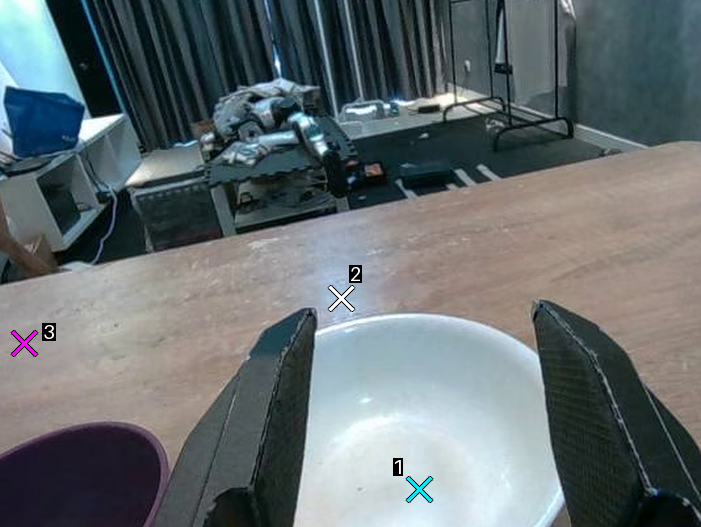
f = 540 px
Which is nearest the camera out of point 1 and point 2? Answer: point 1
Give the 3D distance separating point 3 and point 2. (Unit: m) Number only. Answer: 0.261
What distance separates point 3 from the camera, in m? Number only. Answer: 0.460
